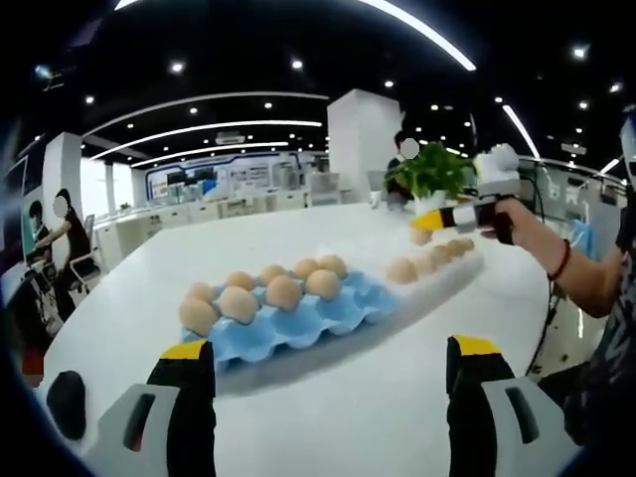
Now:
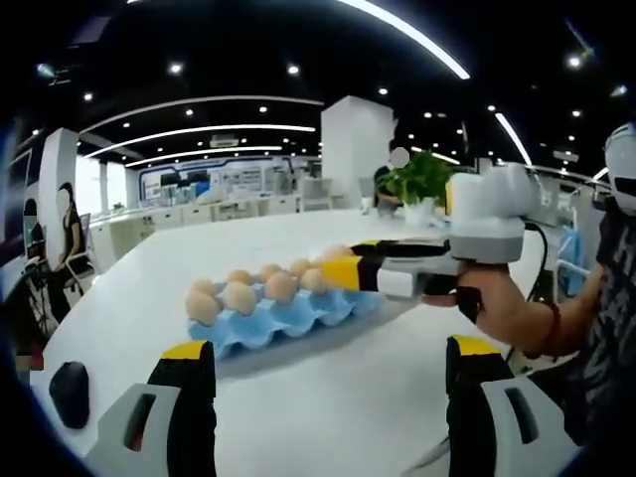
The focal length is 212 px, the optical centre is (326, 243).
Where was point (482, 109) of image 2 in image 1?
[489, 101]
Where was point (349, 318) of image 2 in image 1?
[361, 326]
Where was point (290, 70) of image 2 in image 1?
[294, 64]
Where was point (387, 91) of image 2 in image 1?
[393, 84]
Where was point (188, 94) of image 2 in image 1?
[191, 93]
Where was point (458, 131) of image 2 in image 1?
[466, 124]
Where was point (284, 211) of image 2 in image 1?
[292, 206]
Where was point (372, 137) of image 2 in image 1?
[379, 130]
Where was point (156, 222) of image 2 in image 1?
[163, 220]
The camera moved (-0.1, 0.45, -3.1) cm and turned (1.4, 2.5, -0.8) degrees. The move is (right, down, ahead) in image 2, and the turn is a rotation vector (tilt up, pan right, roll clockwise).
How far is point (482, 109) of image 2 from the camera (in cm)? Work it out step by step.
Same point in image 1: (489, 101)
Lens distortion: too large to triangulate
Depth by eye ≈ 277.4 cm
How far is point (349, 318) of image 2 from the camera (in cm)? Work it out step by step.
Same point in image 1: (361, 326)
Lens distortion: small
Corrected for the turn = (361, 326) rotated by (-1.4, -2.5, 0.8) degrees = (351, 332)
Parallax in y = 332 - 318 = 14 px
Pixels from centre = 332 - 243 = 89 px
Depth = (focal length · move down - pixels from centre · move ahead) / parallax = (212 · 0.45 - 89 · (-3.1)) / 14 = (95.4 - (-275.9)) / 14 = 371.3 / 14 = 26.5 cm
